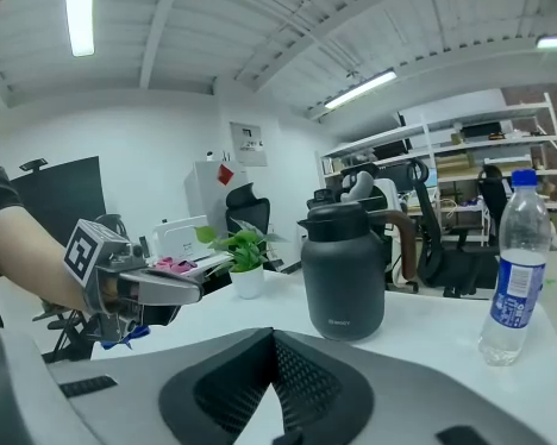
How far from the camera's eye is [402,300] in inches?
12.19

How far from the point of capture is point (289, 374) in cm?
7.7

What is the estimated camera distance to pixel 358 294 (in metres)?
0.229

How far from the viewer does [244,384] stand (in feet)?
0.229

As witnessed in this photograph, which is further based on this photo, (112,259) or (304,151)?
(304,151)

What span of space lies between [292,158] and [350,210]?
2.712 m

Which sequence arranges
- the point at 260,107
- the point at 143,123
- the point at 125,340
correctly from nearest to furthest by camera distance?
the point at 125,340 < the point at 143,123 < the point at 260,107

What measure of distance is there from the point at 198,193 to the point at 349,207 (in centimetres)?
153.8

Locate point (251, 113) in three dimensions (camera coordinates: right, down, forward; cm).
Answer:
(-37.0, -152.8, 233.0)

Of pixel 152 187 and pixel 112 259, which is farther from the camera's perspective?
pixel 152 187

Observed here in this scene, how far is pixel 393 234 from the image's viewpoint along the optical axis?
1131mm

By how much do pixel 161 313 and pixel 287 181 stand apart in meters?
2.591

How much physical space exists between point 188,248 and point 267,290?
0.670 meters

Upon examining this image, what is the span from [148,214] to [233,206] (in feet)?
3.166

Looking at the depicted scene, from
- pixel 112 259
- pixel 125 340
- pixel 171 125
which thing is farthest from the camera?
pixel 171 125

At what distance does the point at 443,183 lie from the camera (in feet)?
5.978

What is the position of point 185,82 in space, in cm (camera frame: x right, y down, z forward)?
(-118.2, -181.8, 186.8)

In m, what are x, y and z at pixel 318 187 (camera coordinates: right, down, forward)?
(0.702, -0.626, 3.130)

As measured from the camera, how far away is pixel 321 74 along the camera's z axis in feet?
7.182

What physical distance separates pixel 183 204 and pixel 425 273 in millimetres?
2229

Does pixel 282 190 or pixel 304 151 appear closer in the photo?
pixel 282 190

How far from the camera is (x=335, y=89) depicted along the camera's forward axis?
255.9 cm

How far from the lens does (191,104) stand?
6.293 feet
